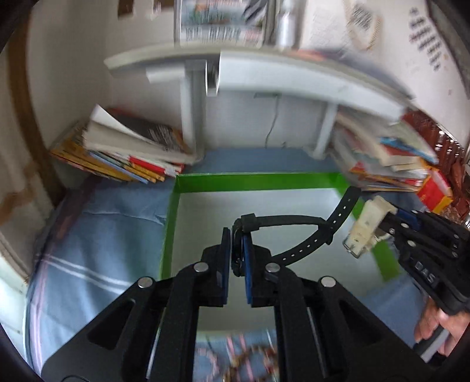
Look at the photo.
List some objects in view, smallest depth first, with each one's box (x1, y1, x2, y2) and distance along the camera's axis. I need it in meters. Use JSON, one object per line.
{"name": "white shelf", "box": [105, 45, 413, 158], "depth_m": 0.121}
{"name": "book", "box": [83, 121, 198, 164], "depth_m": 0.227}
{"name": "book", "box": [90, 152, 152, 184], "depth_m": 0.270}

